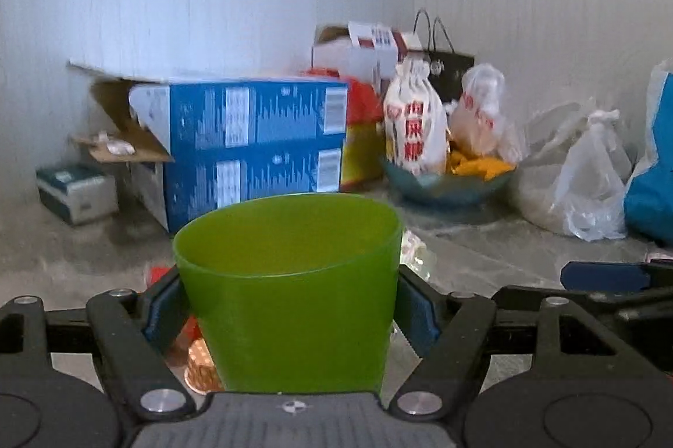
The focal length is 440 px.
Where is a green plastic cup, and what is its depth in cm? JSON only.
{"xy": [288, 282], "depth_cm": 10.3}
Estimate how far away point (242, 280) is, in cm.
10.5
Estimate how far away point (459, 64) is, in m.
1.033
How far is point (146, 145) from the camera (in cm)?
57.7
